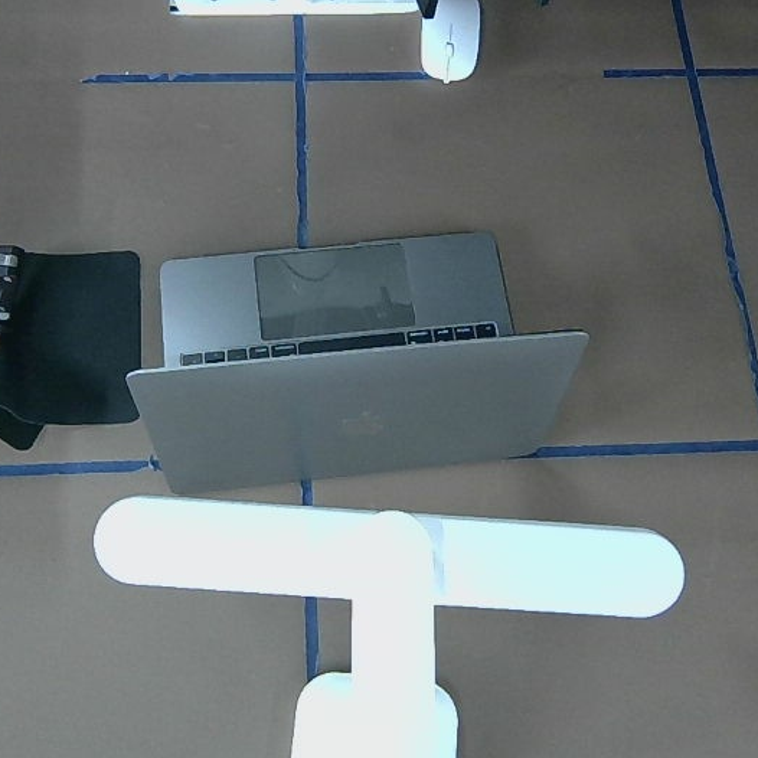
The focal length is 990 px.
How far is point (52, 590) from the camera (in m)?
0.783
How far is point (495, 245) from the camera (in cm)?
92.6
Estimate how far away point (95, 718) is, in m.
0.748
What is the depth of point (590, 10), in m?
1.057
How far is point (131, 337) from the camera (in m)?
0.877
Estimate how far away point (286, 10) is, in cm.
101.9
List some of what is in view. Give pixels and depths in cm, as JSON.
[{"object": "grey laptop", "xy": [345, 365], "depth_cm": 65.3}]
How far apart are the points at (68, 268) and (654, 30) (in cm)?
64.2
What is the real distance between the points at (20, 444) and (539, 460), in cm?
43.2
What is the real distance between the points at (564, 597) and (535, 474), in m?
0.383
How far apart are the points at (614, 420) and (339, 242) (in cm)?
29.3
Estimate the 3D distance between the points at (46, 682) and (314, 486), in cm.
25.3
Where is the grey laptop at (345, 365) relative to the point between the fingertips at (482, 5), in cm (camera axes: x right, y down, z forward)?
-9.9, 26.5, -8.5
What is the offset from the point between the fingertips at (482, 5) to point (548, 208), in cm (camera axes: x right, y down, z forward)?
8.7, 12.2, 21.7
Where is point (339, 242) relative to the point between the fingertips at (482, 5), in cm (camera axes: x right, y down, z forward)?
-11.2, 15.9, 17.8
